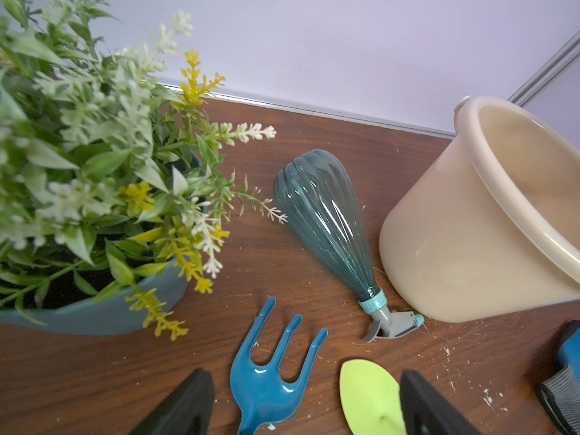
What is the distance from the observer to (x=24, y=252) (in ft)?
0.333

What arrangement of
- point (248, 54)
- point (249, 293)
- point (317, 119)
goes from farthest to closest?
point (317, 119) → point (248, 54) → point (249, 293)

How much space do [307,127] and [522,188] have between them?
32.6cm

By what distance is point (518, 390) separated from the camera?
0.295m

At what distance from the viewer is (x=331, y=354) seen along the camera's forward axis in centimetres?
25.0

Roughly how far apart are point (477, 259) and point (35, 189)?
280 mm

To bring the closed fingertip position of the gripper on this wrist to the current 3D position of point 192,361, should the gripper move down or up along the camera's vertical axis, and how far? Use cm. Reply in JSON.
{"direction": "down", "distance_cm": 6.3}

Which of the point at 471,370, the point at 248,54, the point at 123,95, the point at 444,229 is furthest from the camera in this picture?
the point at 248,54

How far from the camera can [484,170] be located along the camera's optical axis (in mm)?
177

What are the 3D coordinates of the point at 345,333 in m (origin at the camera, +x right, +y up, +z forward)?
(0.064, -0.123, 0.266)

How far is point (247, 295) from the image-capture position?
257mm

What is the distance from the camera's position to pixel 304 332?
0.254 meters

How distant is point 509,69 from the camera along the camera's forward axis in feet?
1.764

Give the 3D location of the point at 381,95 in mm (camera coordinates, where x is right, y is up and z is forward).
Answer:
(193, 237, 516)

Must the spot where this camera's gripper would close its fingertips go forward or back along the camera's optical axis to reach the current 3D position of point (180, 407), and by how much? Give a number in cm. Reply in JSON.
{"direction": "back", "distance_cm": 2.2}

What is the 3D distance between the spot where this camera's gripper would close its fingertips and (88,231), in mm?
101

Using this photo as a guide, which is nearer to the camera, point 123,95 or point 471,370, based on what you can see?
point 123,95

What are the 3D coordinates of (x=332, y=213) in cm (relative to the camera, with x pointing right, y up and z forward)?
(4.8, 0.3, 26.4)

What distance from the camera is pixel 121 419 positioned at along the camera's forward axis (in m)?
0.182

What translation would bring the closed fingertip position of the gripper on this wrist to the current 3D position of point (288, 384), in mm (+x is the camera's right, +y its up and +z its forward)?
(-6, -91, 129)

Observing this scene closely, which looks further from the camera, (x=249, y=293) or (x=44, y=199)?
(x=249, y=293)

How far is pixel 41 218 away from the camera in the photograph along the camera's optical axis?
87mm

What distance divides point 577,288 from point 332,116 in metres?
0.412

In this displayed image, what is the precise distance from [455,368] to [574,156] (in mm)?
277

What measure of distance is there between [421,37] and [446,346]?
47.6 cm

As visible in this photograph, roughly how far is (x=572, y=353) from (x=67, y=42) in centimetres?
61.2

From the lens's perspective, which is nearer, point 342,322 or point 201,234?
point 201,234
